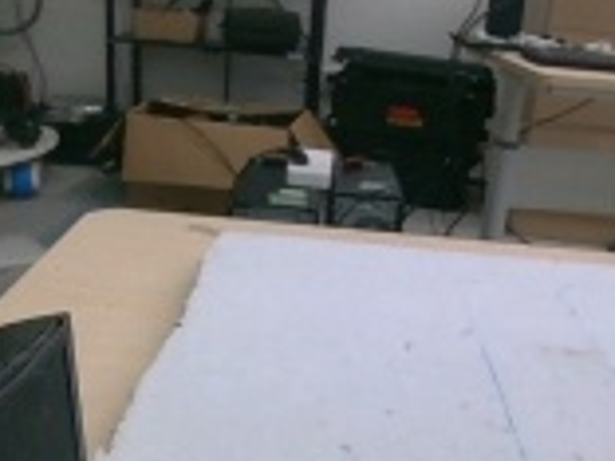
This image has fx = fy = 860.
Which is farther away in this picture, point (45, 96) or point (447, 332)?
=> point (45, 96)
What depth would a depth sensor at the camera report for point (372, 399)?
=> about 1.1 feet
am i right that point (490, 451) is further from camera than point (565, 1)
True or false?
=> false
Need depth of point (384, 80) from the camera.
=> about 9.4 feet
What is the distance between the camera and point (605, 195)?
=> about 6.6 feet
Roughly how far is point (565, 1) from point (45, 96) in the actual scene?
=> about 6.7 feet
